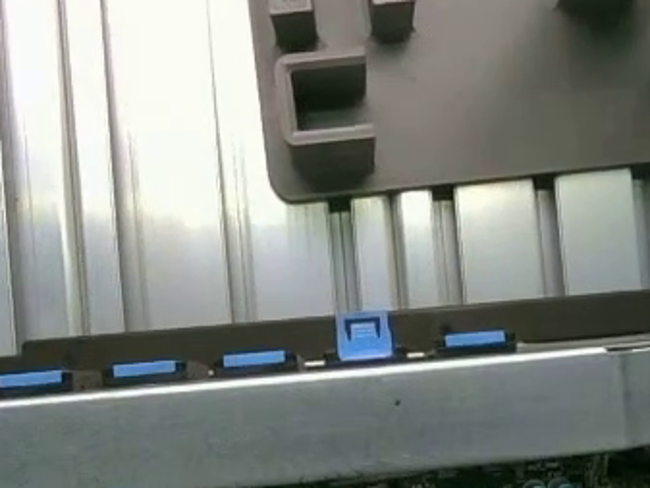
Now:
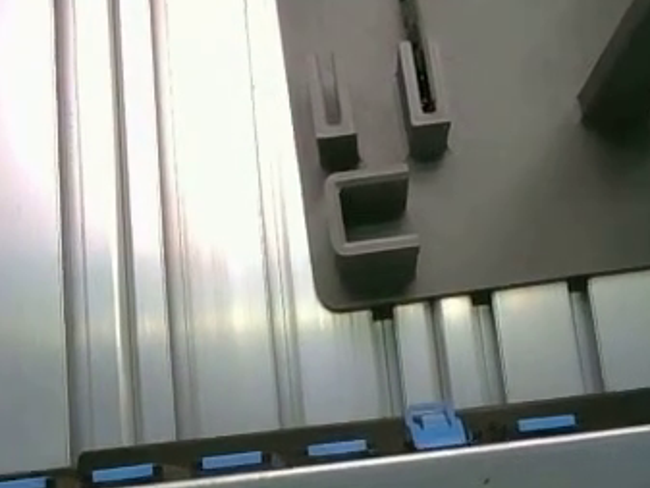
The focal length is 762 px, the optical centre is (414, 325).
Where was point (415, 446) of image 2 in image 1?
[338, 358]
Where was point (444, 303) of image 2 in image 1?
[404, 197]
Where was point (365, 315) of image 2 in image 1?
[321, 207]
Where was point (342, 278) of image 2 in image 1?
[295, 168]
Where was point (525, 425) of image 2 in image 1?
[452, 340]
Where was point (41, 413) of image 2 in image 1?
out of view
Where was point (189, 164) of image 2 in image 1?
[136, 37]
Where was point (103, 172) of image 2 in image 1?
[41, 43]
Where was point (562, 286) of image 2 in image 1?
[527, 183]
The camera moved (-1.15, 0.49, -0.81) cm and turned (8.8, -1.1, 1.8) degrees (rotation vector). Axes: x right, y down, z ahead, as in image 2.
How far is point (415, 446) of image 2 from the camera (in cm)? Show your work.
In image 1: (338, 358)
Lens distortion: small
Without the rotation = (338, 358) rotated by (-8.8, 1.1, -1.8) degrees = (354, 479)
Shift in x = 354 - 415 = -61 px
Pixels from centre = 354 - 414 = -60 px
Depth = (focal length · move right - pixels from centre · move ahead) / shift = (762 · (-1.15) - (-60) · (-0.81)) / (-61) = (-876.3 - 48.6) / (-61) = -924.9 / (-61) = 15.2 cm
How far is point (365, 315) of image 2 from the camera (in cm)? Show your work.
In image 1: (321, 207)
Lens distortion: small
Without the rotation = (321, 207) rotated by (-8.8, 1.1, -1.8) degrees = (335, 328)
Shift in x = 335 - 365 = -30 px
Pixels from centre = 335 - 414 = -79 px
Depth = (focal length · move right - pixels from centre · move ahead) / shift = (762 · (-1.15) - (-79) · (-0.81)) / (-30) = (-876.3 - 63.99) / (-30) = -940.29 / (-30) = 31.3 cm
